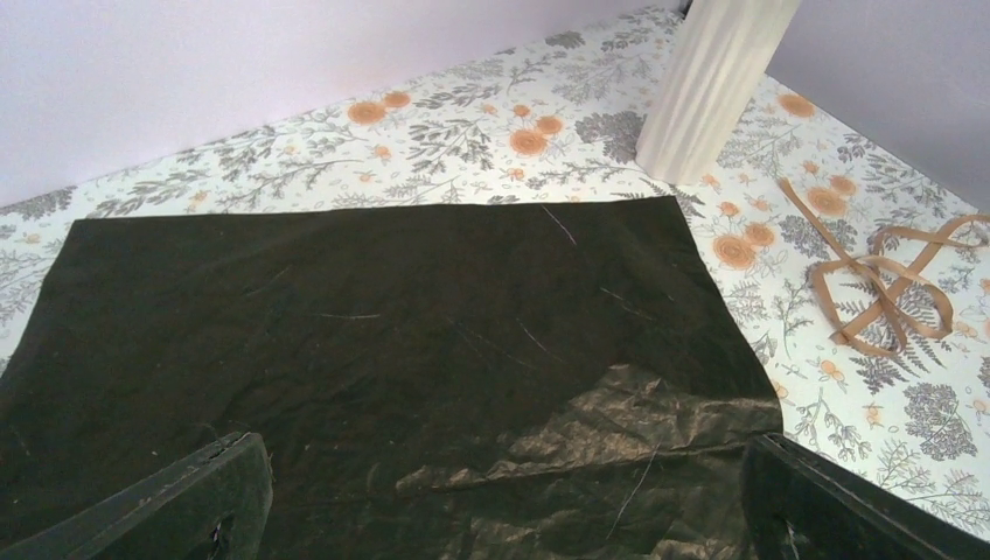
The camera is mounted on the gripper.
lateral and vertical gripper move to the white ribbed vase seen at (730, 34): 17.9 cm right / 8.0 cm up.
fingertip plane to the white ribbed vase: 37.6 cm.
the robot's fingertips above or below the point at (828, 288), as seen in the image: Below.
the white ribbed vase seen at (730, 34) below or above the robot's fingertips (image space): Above.
